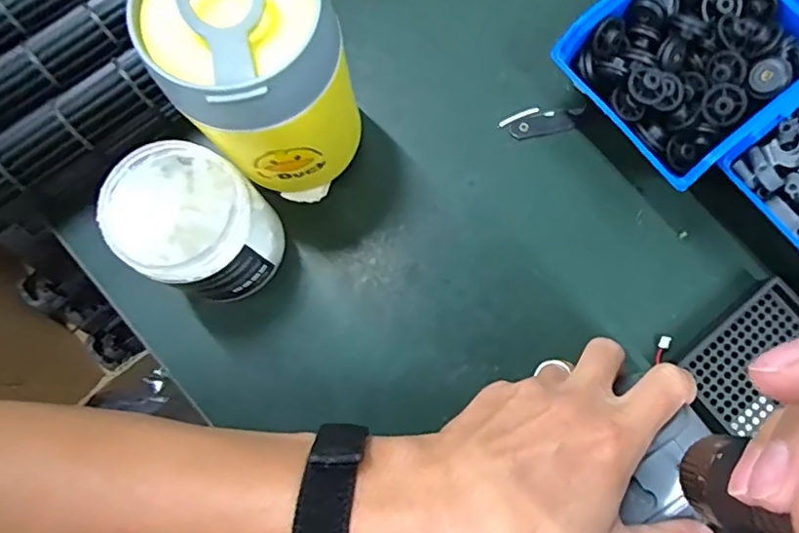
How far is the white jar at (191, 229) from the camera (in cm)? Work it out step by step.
Endpoints: (96, 222), (282, 222)
Real span ≈ 10.8 cm
Apparent span = 282 - 96 = 186 px
Focal length ≈ 570 px
Distance from the camera = focal length * real span / apparent span = 570 * 10.8 / 186 = 33.1 cm
